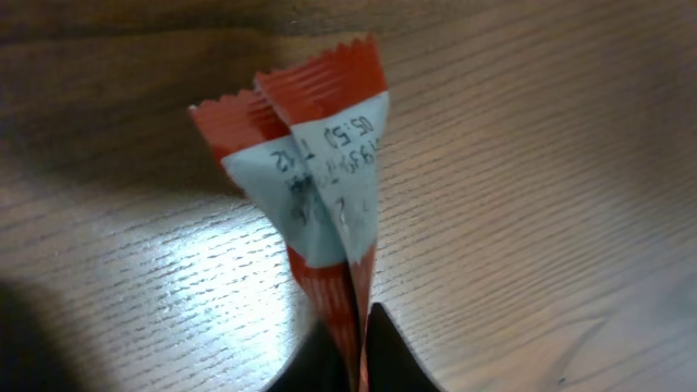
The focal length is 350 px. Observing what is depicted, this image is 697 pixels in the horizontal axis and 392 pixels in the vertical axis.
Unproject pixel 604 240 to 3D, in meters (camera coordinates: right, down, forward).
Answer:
(0.130, 0.022, 0.179)

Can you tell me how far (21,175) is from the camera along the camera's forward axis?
0.09m

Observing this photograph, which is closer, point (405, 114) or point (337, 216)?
point (337, 216)

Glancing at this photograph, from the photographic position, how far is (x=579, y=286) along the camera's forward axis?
186 millimetres

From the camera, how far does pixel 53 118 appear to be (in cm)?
8.8

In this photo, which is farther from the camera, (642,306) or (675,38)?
(642,306)

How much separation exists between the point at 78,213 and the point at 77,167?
1.4 centimetres

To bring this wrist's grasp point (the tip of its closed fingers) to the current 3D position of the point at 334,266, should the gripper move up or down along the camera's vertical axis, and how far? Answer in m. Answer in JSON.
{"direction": "up", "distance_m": 0.020}

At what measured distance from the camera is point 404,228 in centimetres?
13.5

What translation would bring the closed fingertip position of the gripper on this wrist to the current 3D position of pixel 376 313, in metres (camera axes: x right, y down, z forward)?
(0.007, -0.006, -0.010)

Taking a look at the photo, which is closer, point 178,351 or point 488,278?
point 178,351

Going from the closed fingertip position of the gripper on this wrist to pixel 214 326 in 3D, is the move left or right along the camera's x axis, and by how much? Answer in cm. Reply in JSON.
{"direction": "left", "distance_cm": 4.7}

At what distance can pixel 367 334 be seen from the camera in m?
0.08

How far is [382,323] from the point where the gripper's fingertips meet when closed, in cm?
1.9

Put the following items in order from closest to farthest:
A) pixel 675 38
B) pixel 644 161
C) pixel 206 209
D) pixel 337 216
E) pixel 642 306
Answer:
pixel 337 216 < pixel 206 209 < pixel 675 38 < pixel 644 161 < pixel 642 306

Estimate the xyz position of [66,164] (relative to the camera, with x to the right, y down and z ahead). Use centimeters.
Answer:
(-7.5, -0.8, 9.3)

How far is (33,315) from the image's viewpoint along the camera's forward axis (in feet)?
0.34

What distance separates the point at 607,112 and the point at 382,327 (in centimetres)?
14.0

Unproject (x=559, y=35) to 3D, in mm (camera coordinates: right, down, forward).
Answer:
(76, -59, 128)

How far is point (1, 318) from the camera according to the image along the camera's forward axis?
0.10 meters

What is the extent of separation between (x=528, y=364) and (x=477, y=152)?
0.447ft

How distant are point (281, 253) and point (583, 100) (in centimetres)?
13.3

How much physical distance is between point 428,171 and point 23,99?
0.12 meters

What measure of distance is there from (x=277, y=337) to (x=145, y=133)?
8.5 cm

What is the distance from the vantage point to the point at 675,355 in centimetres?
25.4

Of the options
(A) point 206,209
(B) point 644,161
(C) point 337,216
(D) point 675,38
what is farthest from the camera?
(B) point 644,161

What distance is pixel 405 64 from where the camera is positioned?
11.3cm
